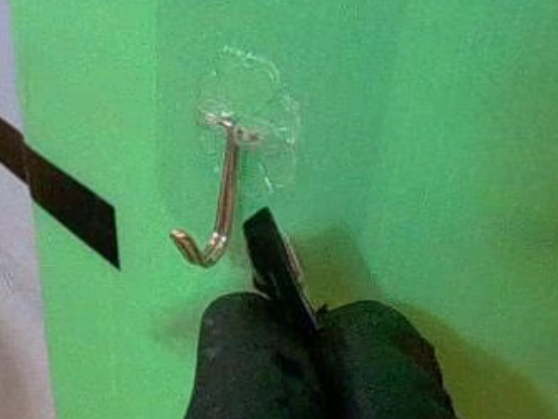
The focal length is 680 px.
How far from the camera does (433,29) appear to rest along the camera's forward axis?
8.3cm

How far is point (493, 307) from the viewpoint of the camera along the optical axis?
88 mm

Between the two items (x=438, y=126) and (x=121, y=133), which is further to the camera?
(x=121, y=133)

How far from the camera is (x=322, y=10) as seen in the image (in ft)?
0.31

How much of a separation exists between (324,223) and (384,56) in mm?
28

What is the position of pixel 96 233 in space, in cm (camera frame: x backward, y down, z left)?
(-16.7, 0.6, 4.5)

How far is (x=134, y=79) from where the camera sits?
0.13 metres

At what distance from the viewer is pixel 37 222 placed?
19.5 cm

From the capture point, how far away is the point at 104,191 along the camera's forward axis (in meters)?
0.16

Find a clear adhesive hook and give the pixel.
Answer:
[225, 198]

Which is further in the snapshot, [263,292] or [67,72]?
[67,72]

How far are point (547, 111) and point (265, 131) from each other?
46 mm

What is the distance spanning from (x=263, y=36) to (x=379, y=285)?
0.04 m

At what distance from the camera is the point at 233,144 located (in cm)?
11.5

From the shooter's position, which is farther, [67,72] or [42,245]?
[42,245]

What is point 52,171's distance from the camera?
0.18 metres

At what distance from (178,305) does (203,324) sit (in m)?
0.05

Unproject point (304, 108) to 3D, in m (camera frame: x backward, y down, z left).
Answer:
(-0.102, -0.015, -0.004)
